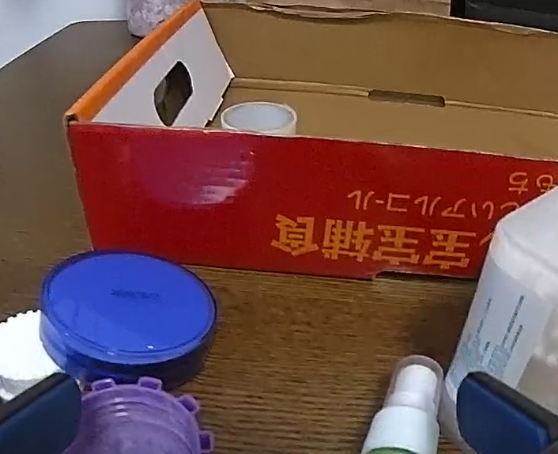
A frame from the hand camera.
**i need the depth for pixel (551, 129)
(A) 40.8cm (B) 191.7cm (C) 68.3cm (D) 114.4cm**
(A)

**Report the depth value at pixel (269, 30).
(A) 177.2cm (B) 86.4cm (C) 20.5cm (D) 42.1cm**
(D)

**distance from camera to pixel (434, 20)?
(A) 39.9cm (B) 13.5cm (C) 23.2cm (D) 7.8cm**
(A)

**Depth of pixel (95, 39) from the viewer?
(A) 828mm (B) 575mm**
(B)

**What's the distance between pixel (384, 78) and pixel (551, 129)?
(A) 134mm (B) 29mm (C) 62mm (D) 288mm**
(A)

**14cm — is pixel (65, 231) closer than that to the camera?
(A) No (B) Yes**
(A)

